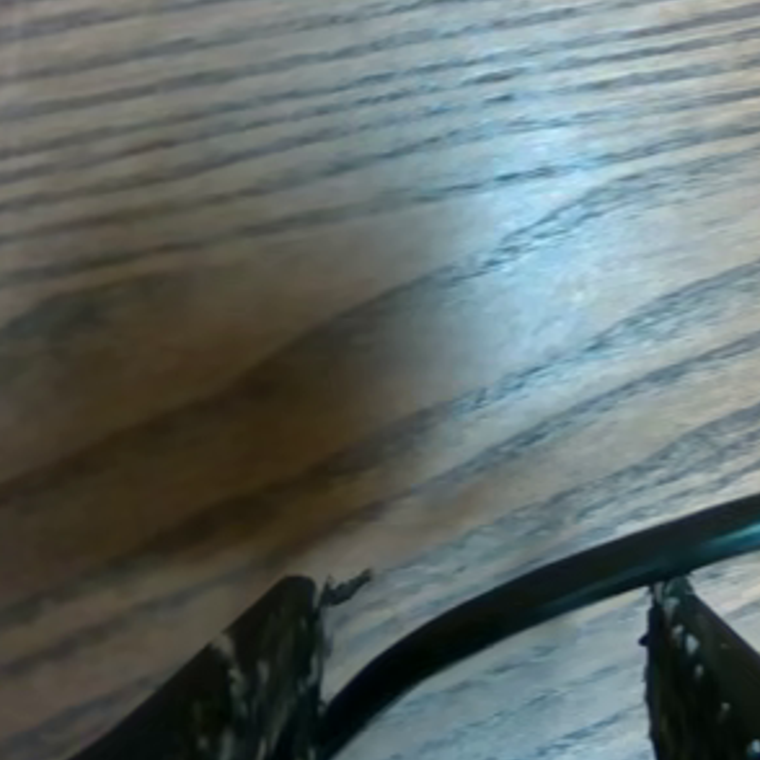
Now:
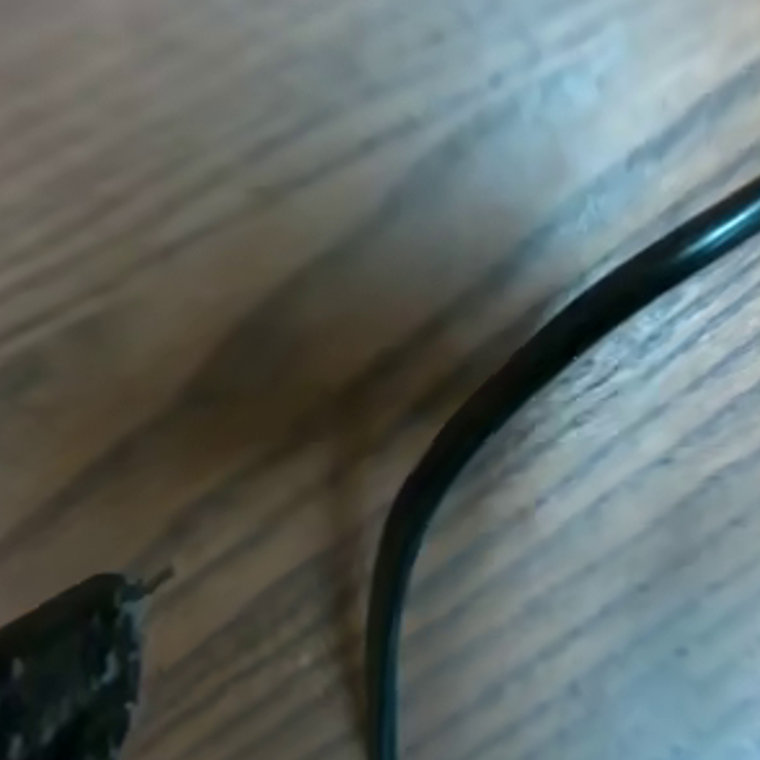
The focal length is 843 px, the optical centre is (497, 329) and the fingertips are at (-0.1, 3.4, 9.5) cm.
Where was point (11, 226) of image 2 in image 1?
[101, 154]
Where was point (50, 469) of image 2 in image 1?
[66, 429]
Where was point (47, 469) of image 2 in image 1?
[63, 428]
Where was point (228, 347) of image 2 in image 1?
[298, 348]
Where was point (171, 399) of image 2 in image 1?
[227, 385]
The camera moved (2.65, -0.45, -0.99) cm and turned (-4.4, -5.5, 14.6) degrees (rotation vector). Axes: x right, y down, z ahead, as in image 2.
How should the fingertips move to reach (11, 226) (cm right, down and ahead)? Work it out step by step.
Match in image 1: (101, 154)
Lens distortion: small
Without the rotation = (101, 154) rotated by (4.4, 5.5, -14.6) degrees = (152, 188)
Parallax in x = 152 - 11 = 141 px
Pixels from centre = 152 - 497 = -345 px
Depth = (focal length · move right - pixels from centre · move ahead) / parallax = (843 · 2.65 - (-345) · (-0.99)) / 141 = (2233.95 - 341.55) / 141 = 1892.4 / 141 = 13.4 cm
Right of the camera = (x - centre x) · depth / focal length = (11 - 497) · 13.4 / 843 = -7.7 cm
Down from the camera = (y - centre y) · depth / focal length = (226 - 329) · 13.4 / 843 = -1.6 cm
From the fingertips = (right, down, depth) - fingertips = (-7.7, -1.6, 13.4) - (-0.1, 3.4, 9.5) = (-7.6, -5.0, 3.9) cm
Would the fingertips close on that exact spot? no
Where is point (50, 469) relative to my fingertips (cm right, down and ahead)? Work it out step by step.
Match in image 1: (66, 429)
Lens distortion: small
Without the rotation = (66, 429) rotated by (4.4, 5.5, -14.6) degrees = (195, 452)
Parallax in x = 195 - 50 = 145 px
Pixels from centre = 195 - 497 = -302 px
Depth = (focal length · move right - pixels from centre · move ahead) / parallax = (843 · 2.65 - (-302) · (-0.99)) / 145 = (2233.95 - 298.98) / 145 = 1934.97 / 145 = 13.3 cm
Right of the camera = (x - centre x) · depth / focal length = (50 - 497) · 13.3 / 843 = -7.1 cm
Down from the camera = (y - centre y) · depth / focal length = (469 - 329) · 13.3 / 843 = 2.2 cm
From the fingertips = (right, down, depth) - fingertips = (-7.1, 2.2, 13.3) - (-0.1, 3.4, 9.5) = (-7.0, -1.2, 3.8) cm
Would the fingertips close on that exact spot? no
